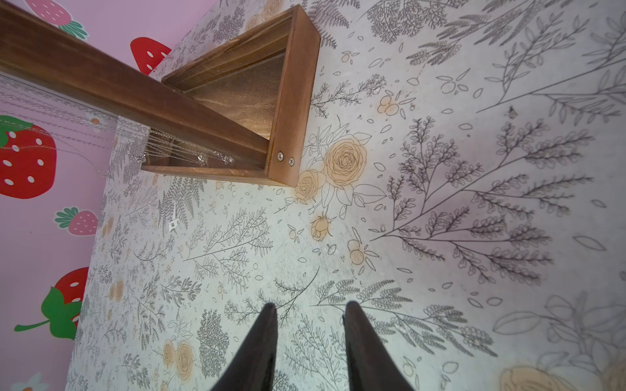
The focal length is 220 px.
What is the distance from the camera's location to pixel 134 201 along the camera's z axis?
0.46 metres

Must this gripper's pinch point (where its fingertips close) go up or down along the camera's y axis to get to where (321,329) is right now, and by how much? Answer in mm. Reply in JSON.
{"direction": "down", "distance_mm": 51}

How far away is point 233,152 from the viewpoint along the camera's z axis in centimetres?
17.4

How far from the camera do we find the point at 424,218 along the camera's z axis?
14.1 centimetres

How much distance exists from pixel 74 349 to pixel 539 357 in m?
0.83

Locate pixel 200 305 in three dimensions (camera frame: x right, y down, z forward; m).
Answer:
(-0.134, 0.133, 0.270)

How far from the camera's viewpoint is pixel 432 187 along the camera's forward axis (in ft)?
0.46

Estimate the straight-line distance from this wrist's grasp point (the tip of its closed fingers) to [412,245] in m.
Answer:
0.08

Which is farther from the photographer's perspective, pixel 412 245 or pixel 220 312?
pixel 220 312

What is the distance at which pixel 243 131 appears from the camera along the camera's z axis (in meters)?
0.17

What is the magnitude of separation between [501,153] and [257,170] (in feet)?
0.57

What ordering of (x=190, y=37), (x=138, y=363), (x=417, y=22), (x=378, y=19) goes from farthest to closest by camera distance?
(x=190, y=37)
(x=138, y=363)
(x=378, y=19)
(x=417, y=22)

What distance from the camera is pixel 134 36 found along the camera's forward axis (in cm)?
48.3

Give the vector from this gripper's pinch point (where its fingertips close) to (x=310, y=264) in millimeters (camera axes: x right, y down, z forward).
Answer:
(1, 8, 90)

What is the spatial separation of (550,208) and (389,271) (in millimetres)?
88

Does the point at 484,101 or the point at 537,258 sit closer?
the point at 537,258

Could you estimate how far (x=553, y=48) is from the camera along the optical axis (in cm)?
11.9

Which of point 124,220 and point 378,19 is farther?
point 124,220

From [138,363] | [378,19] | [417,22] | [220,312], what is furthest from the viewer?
[138,363]

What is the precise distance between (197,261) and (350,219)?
225 millimetres

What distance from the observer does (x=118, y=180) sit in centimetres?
55.6

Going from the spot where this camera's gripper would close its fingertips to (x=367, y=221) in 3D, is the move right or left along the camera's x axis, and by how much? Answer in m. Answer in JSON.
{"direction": "right", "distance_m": 0.044}

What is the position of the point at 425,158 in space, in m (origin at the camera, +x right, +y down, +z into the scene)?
(0.079, -0.020, 0.147)

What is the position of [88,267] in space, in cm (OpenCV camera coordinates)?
(-59.5, 19.5, 58.5)

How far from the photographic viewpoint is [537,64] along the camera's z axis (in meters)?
0.12

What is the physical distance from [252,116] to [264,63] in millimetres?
64

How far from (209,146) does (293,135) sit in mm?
73
